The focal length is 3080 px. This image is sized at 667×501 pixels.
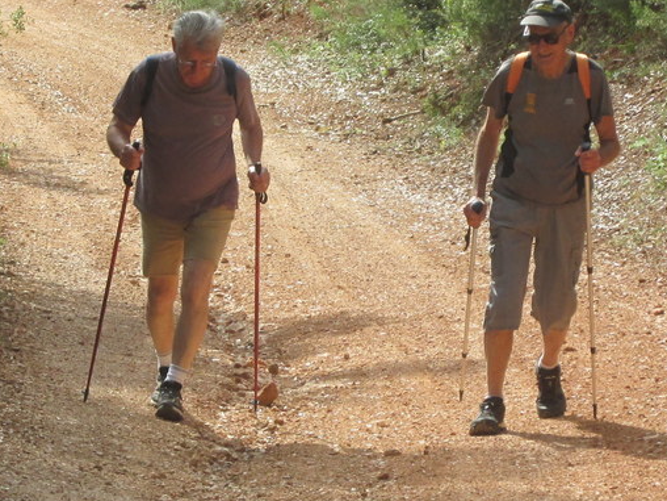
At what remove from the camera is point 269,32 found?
154 ft

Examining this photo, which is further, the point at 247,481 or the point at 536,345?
the point at 536,345

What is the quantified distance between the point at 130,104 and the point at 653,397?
11.8 ft

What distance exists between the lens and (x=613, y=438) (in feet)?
51.5

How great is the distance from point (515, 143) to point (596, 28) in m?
19.4

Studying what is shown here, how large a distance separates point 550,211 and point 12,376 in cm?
363

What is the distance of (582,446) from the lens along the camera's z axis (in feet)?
50.4

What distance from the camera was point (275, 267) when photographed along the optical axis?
25.0m

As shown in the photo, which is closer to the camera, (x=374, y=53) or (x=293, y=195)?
(x=293, y=195)

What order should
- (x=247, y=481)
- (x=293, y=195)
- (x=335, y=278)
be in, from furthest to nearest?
1. (x=293, y=195)
2. (x=335, y=278)
3. (x=247, y=481)

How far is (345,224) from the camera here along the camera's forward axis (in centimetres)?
2781

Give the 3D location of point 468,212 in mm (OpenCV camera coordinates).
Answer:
(674, -191, 15442)

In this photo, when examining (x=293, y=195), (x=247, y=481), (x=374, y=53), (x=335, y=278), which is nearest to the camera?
(x=247, y=481)

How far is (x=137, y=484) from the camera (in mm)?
14480

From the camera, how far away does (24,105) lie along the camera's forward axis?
37553 mm

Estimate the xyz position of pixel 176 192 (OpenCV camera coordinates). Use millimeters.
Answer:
(-829, -305, 16283)

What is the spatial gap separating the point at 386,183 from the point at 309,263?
250 inches

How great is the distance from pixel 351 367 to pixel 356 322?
216cm

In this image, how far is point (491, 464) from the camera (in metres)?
14.7

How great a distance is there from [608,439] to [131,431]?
2.49m

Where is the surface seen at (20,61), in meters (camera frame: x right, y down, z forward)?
(-4.35, -2.63, 42.82)

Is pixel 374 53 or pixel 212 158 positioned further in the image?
pixel 374 53

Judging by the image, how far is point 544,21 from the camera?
49.6 feet
